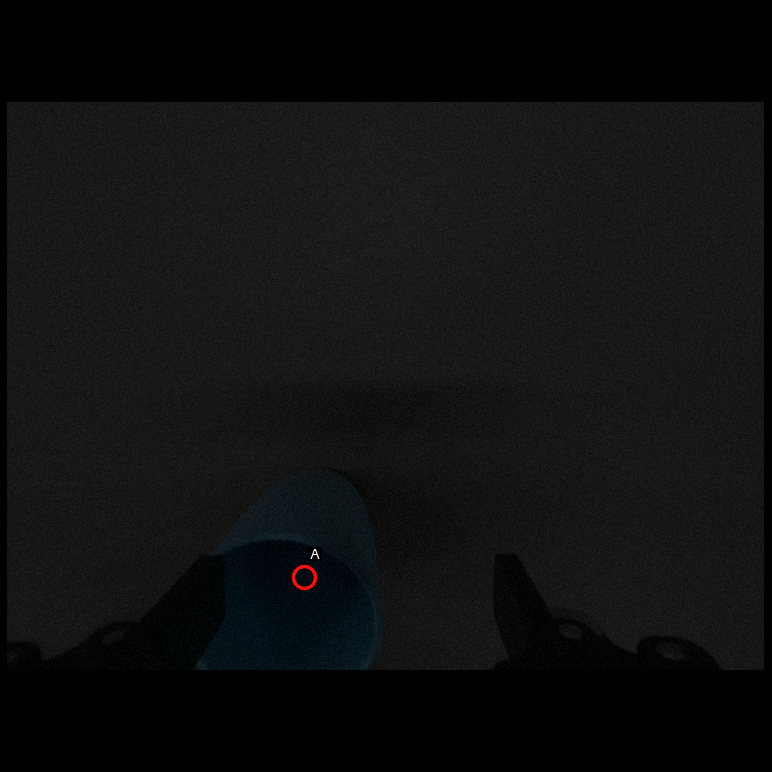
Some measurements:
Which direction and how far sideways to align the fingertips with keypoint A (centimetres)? left: 3.7
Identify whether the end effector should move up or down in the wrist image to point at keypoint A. down
